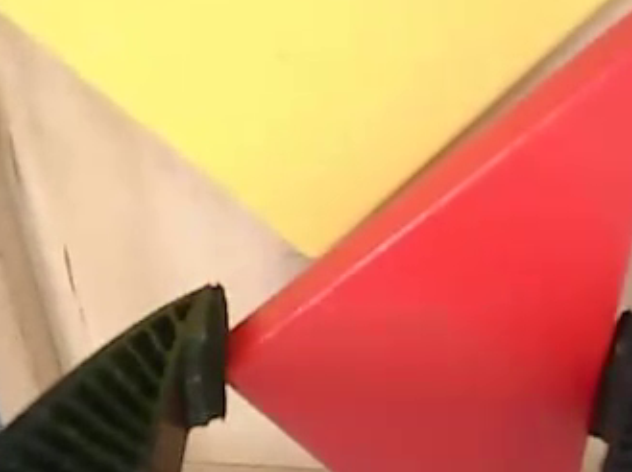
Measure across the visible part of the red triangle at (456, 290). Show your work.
Physical span ≈ 4.1 cm
Edge pixels: (321, 259), (613, 326)
Apparent span = √((613 - 321)² + (326 - 259)²) = 300 px
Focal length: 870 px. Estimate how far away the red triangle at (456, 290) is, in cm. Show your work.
Depth = focal length × physical span / apparent span = 870 × 4.1 / 300 = 11.9 cm
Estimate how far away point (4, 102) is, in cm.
15.5
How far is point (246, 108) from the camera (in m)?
0.145
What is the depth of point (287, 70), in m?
0.142
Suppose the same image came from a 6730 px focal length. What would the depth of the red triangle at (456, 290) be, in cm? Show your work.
Depth = focal length × physical span / apparent span = 6730 × 4.1 / 300 = 92.0 cm
